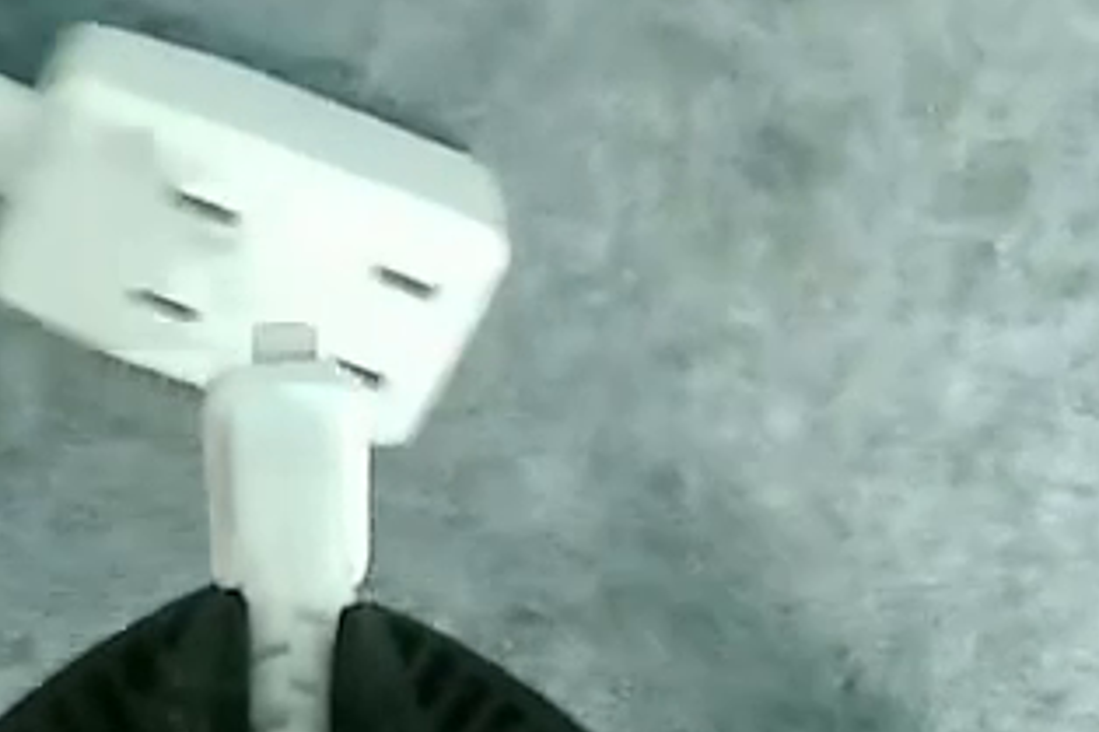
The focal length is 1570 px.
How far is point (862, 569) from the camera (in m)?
0.21
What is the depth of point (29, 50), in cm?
16.4
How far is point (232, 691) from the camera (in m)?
0.12
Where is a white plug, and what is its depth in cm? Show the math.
Position in the image: (194, 201)
Opposite edges: (155, 368), (268, 78)
Apparent size = sqrt((268 - 155)^2 + (368 - 78)^2) = 311 px
Actual size: about 3.2 cm
Distance = focal length * actual size / apparent size = 1570 * 3.2 / 311 = 16.2 cm
